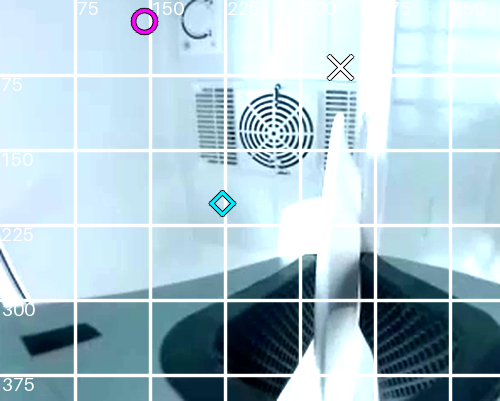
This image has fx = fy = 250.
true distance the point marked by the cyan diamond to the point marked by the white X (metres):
0.22
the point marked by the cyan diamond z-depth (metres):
0.34
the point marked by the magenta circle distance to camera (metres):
0.22
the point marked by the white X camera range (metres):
0.21
